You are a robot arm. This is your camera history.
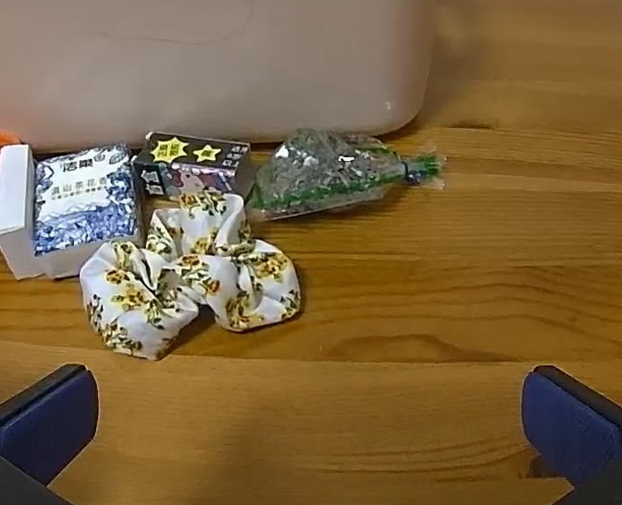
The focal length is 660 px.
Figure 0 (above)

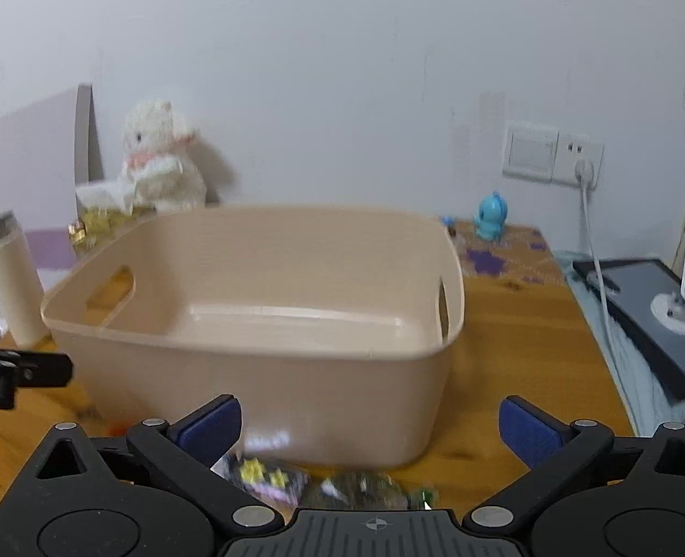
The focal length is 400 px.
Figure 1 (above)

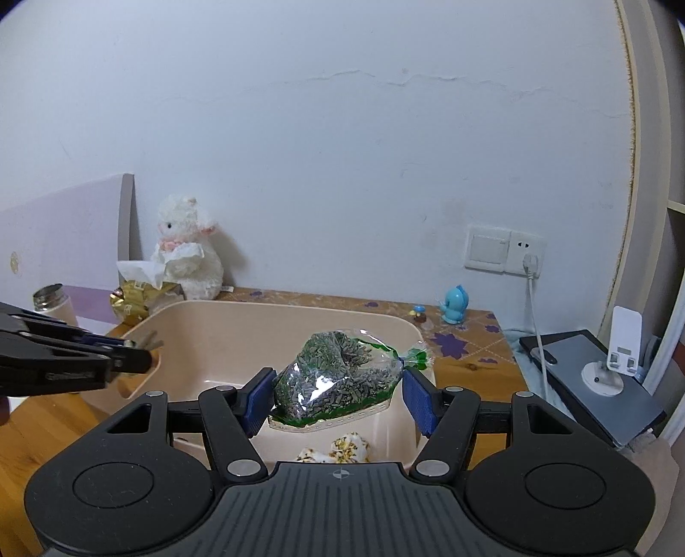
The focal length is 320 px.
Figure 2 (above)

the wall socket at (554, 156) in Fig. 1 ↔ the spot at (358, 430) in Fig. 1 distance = 0.57 m
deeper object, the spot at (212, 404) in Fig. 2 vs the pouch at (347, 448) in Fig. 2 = the pouch at (347, 448) in Fig. 2
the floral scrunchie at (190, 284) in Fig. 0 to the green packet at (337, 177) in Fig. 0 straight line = 0.08 m
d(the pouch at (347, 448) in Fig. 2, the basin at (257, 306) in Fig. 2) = 0.18 m
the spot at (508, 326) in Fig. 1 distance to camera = 0.40 m
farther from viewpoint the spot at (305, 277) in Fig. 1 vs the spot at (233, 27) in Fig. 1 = the spot at (233, 27) in Fig. 1
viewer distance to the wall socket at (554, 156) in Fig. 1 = 0.58 m
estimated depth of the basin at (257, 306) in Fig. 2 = 0.36 m
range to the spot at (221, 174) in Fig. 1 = 0.71 m
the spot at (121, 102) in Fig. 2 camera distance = 0.56 m
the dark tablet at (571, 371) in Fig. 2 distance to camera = 0.48 m
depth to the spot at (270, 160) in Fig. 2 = 0.59 m
